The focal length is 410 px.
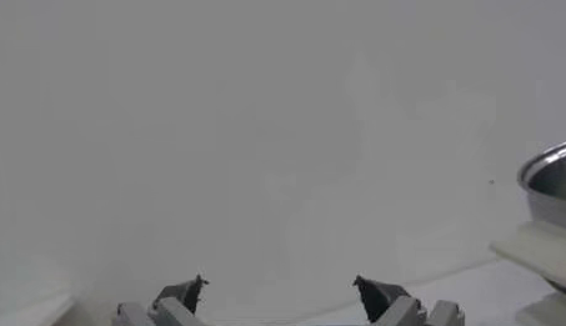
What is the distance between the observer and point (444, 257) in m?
0.683

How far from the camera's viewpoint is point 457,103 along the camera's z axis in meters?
0.655

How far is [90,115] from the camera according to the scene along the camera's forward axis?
0.628m

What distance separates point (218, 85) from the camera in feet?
2.070

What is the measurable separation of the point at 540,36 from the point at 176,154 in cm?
58.0

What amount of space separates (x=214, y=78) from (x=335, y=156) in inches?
8.76

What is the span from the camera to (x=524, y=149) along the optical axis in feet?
2.196

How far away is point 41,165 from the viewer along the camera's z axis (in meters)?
0.633

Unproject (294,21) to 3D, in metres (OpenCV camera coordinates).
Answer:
(0.015, -0.208, 0.626)

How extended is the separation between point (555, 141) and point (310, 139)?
387mm

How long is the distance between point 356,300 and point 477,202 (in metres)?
0.252

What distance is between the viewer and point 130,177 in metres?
0.641

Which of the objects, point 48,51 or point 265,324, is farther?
point 265,324

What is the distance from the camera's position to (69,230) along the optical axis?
64.6 centimetres

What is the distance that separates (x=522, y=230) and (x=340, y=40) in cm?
40.4

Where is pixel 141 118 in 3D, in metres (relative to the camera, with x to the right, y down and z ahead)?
(-0.220, -0.069, 0.632)

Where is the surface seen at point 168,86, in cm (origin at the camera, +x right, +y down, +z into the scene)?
(-17.7, -11.6, 62.8)

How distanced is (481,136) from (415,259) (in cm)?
21.9

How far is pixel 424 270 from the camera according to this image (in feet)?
2.244
